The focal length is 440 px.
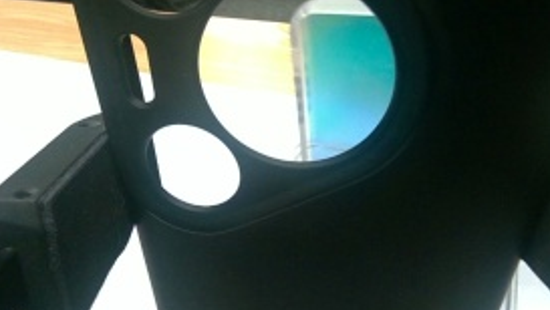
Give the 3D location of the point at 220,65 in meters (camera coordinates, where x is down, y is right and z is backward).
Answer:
(-0.082, -0.049, -0.397)

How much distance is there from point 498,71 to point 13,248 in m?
0.08

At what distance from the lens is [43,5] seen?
1.712 feet

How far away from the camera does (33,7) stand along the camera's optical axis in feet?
1.72

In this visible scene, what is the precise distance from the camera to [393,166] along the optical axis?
77 mm

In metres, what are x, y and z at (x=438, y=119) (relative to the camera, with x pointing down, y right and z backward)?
(-0.006, 0.027, -0.073)

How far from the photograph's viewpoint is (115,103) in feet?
0.26

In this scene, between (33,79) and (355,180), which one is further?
(33,79)

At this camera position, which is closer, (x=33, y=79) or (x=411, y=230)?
(x=411, y=230)

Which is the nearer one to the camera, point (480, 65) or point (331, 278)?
point (480, 65)

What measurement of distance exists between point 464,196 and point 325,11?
4.21 inches

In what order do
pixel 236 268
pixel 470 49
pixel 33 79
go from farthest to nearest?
pixel 33 79
pixel 236 268
pixel 470 49

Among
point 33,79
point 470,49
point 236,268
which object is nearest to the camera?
point 470,49

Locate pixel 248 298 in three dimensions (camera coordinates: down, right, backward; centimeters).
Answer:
(3.0, -0.5, -9.2)

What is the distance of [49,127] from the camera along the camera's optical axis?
1.198 ft

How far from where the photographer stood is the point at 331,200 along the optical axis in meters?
0.08

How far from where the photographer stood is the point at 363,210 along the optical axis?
82 mm

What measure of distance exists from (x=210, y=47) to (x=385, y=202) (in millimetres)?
362

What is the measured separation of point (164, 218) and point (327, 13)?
0.11 meters

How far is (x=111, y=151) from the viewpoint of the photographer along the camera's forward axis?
0.275 feet

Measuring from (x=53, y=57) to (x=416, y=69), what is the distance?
0.47 metres

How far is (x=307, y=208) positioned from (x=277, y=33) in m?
0.35

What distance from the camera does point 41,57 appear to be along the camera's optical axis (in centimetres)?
42.8
